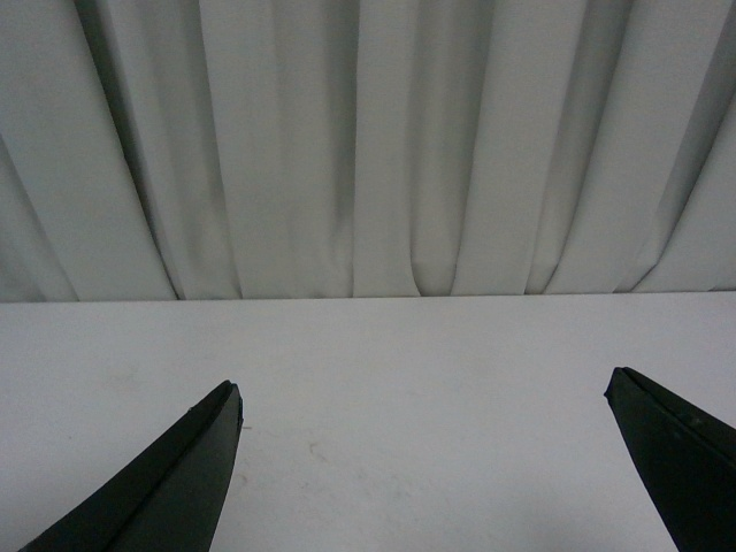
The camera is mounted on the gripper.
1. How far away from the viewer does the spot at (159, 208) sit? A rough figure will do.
That's 48 cm.
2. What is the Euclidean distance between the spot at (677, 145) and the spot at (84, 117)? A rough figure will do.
Approximately 59 cm.
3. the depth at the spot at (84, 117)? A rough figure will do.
Estimated at 42 cm.
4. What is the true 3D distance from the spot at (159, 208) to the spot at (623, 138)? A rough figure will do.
They're about 49 cm apart.
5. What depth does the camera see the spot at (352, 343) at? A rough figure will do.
Close to 51 cm.
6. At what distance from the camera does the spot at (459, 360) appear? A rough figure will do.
Maybe 49 cm.
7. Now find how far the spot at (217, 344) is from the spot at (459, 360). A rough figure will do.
They're about 27 cm apart.
